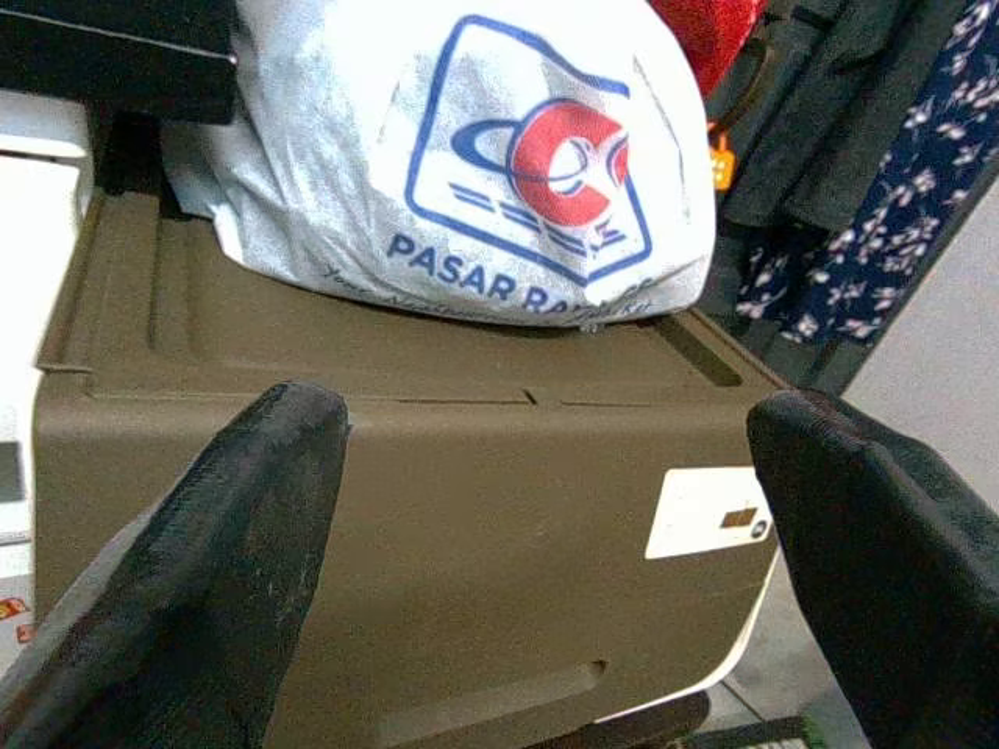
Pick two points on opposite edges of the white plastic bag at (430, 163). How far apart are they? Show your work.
Actual span ≈ 32.6 cm
Opposite edges: (167, 163), (709, 163)
Span in pixels = 709 − 167 = 542 px
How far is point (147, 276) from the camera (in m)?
0.270
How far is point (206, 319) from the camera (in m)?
0.268
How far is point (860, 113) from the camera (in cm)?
89.5
